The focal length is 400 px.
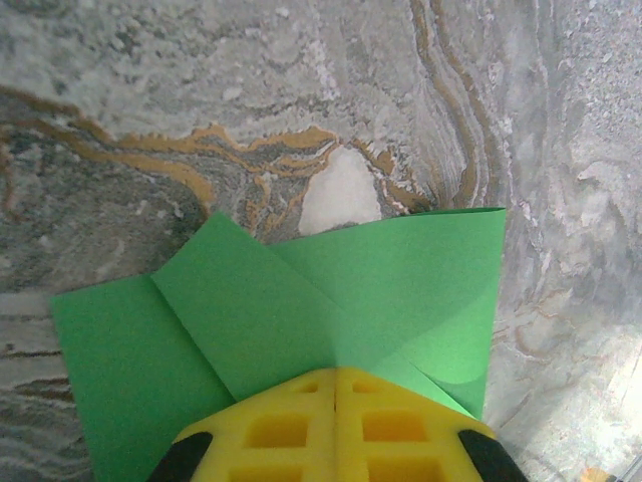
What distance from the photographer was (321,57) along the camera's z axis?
68 millimetres

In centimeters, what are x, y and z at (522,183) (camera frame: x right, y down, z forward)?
(6.0, -1.8, 12.0)

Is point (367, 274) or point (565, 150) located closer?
point (367, 274)

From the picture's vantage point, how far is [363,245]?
0.08 m

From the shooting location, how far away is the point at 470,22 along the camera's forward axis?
0.09 meters

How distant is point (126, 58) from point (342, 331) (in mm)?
63

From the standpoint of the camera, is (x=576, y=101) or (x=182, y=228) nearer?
(x=182, y=228)

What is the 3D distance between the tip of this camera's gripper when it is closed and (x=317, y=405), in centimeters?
2.2

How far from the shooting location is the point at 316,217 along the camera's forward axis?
0.254 feet

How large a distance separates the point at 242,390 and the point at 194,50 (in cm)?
5.8

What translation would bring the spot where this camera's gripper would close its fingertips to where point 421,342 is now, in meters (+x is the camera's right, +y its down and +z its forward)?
(0.024, -0.009, 0.009)

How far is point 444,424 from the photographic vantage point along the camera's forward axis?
0.07 meters

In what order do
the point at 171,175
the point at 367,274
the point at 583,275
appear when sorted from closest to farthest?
1. the point at 171,175
2. the point at 367,274
3. the point at 583,275

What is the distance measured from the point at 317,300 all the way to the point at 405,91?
0.154ft

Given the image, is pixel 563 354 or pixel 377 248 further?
pixel 563 354

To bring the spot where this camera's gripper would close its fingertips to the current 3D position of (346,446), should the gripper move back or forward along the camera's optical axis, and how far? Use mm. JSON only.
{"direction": "back", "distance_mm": 33}

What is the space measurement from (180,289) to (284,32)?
0.04 metres

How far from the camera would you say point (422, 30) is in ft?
0.26

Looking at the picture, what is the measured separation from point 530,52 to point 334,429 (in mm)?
104

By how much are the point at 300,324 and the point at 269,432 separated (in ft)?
0.07

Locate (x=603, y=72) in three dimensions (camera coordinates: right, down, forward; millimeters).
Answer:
(93, -57, 131)

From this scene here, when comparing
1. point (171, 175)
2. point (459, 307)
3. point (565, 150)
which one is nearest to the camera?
point (171, 175)

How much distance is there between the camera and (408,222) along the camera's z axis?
9.0 cm

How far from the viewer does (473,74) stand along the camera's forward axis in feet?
0.30

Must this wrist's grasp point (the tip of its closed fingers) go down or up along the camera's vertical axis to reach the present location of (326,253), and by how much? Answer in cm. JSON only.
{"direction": "up", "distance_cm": 3.3}

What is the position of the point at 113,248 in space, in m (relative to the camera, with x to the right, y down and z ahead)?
(-0.031, 0.001, 0.057)

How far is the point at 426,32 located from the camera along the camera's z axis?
0.265 ft
